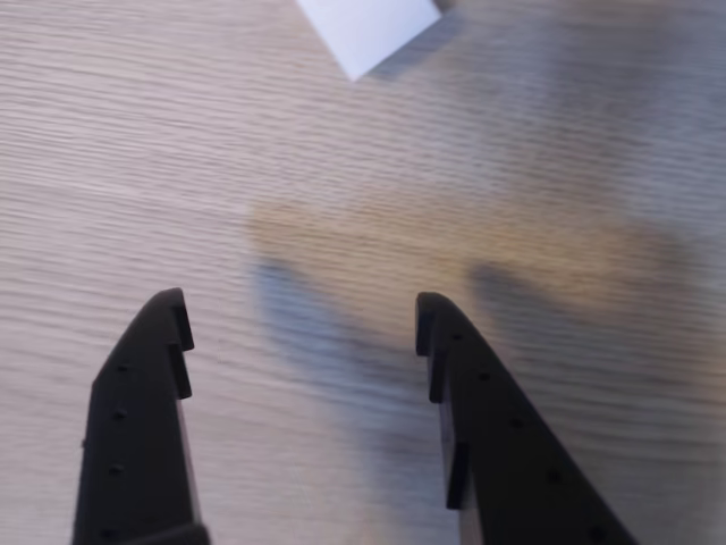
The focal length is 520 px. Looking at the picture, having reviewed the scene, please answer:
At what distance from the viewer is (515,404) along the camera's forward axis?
88mm

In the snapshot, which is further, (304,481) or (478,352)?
(304,481)

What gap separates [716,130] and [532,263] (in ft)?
0.37

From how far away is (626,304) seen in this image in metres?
0.18

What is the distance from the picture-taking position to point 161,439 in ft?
0.26

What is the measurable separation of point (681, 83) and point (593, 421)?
0.15m

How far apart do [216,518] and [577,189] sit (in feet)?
0.65

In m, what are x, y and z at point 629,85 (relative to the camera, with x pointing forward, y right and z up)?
(0.176, 0.112, 0.070)

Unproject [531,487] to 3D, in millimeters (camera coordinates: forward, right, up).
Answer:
(70, 28, -36)

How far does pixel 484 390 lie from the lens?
0.302 feet

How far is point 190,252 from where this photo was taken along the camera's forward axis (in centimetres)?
18.5

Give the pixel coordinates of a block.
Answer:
[369, 28]

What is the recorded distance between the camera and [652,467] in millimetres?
189

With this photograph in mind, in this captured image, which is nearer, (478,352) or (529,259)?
(478,352)

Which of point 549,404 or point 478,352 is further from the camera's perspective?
point 549,404

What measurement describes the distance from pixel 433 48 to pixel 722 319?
17.1cm

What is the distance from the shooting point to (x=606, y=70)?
6.91 inches

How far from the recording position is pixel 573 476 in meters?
0.07
